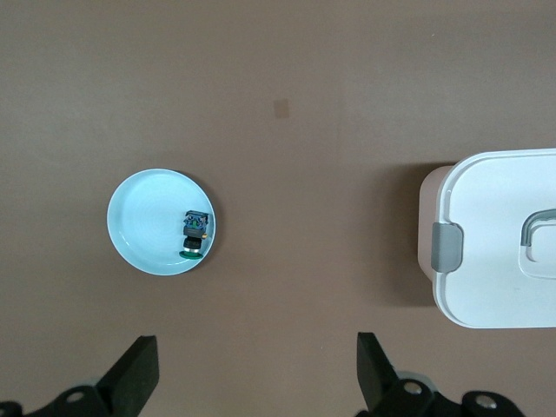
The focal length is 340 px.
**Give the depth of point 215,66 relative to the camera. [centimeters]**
53.6

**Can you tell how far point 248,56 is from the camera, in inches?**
20.9

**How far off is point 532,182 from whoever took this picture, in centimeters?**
40.9

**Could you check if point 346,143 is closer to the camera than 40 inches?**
Yes

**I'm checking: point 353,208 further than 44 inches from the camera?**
No

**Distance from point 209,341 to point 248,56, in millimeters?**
501

